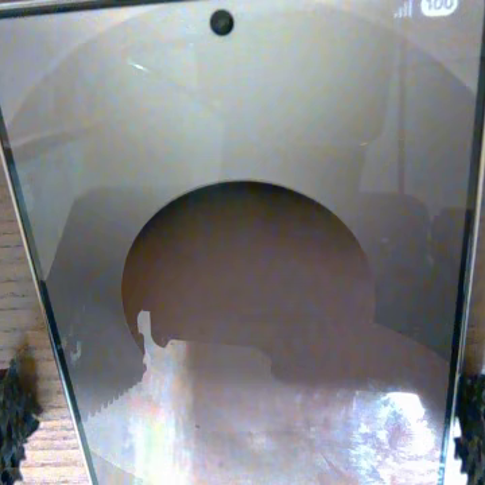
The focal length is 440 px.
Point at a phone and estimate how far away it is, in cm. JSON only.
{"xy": [243, 139], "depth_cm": 6.8}
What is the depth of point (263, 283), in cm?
7.9
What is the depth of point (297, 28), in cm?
6.3
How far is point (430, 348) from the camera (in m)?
0.082
